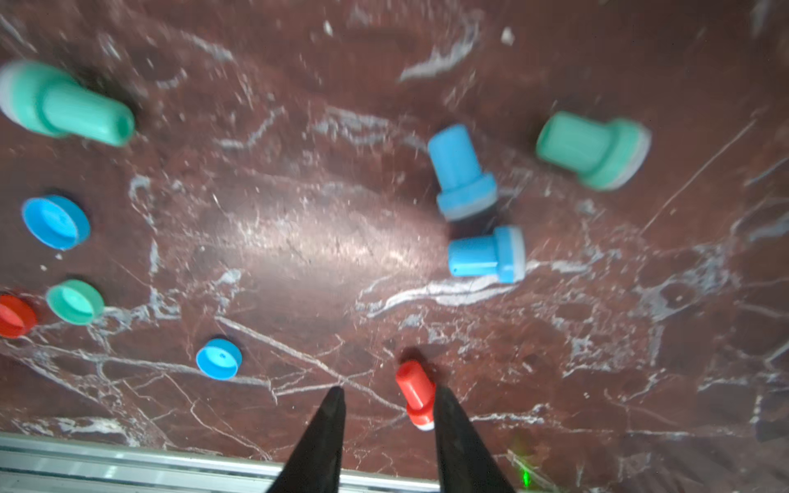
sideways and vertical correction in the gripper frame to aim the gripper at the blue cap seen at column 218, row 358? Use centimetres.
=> Left by 11.5 cm, then down by 6.0 cm
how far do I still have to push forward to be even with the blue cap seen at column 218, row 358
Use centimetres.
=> 7.0 cm
